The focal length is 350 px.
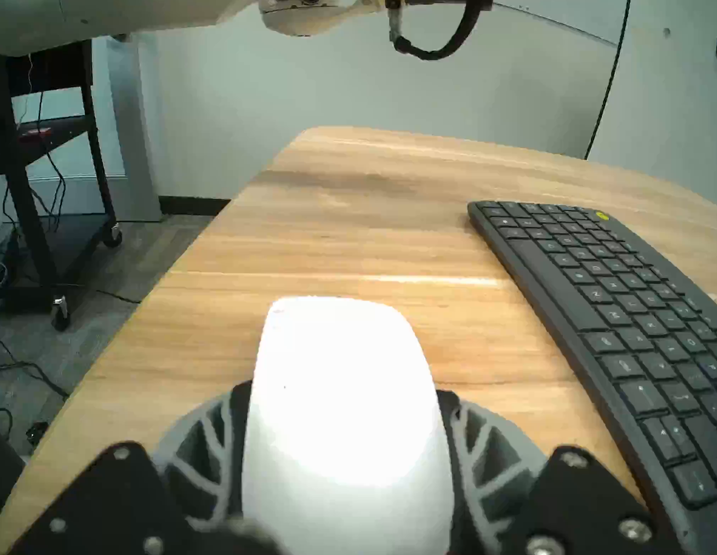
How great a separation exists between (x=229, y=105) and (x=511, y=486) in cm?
191.6

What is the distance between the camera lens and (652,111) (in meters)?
1.55

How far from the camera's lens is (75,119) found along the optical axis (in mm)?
1204

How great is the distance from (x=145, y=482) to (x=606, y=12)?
2.44 m

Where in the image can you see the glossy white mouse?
(345,425)

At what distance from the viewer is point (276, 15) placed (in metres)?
0.27

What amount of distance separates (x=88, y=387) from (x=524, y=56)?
2120 mm

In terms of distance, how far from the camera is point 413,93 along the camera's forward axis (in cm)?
168.9

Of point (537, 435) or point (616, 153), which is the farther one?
point (616, 153)

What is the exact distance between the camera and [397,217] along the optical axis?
274mm

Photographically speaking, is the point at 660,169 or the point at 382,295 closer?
the point at 382,295

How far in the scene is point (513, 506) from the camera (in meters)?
0.07

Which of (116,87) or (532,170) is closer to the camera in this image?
(532,170)

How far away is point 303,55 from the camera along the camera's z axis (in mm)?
1548

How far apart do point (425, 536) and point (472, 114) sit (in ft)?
6.57

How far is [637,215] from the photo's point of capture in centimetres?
38.6

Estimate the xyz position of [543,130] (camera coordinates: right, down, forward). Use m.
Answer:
(1.016, -0.816, 1.826)

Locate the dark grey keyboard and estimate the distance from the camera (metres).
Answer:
[636,328], 0.152 metres

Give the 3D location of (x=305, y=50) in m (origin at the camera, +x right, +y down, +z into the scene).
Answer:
(-0.241, -1.056, 1.537)
